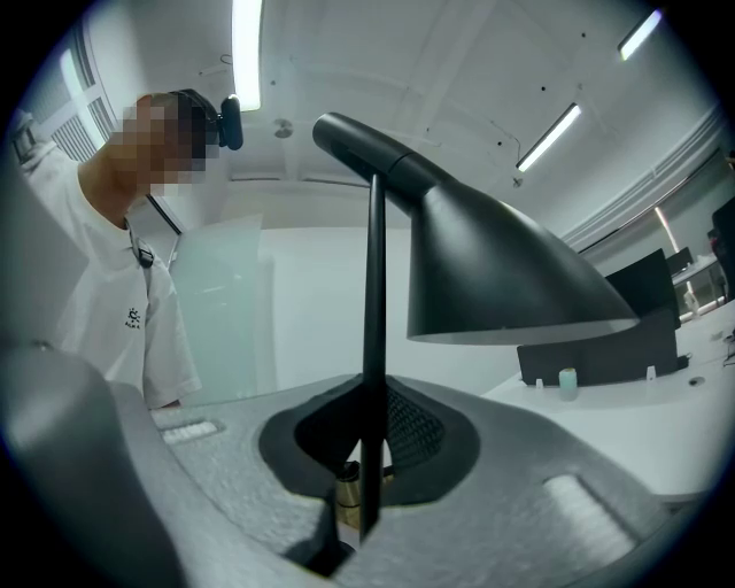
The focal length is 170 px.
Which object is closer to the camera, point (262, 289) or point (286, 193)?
point (262, 289)

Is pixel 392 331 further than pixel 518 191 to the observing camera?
No

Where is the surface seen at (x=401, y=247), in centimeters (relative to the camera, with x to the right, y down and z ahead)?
(36.7, -49.1, 195.1)

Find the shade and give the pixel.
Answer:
(505, 277)

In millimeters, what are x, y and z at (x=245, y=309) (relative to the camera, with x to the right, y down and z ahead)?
(-825, 130, 1005)

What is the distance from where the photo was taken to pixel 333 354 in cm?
135.7

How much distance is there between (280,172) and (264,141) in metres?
0.535

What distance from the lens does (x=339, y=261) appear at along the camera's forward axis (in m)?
1.669

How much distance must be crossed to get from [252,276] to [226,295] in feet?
0.740

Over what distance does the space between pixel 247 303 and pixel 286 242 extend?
32.25 inches

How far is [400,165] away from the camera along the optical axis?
11.5 cm

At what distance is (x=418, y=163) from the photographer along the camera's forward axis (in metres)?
0.112

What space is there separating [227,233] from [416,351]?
6.235 feet

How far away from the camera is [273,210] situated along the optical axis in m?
1.961

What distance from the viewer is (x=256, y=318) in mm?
1310

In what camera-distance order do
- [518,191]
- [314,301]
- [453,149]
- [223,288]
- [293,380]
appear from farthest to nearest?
[518,191], [453,149], [314,301], [293,380], [223,288]

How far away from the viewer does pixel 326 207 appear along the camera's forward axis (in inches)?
84.74

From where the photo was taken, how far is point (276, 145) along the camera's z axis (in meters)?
1.675
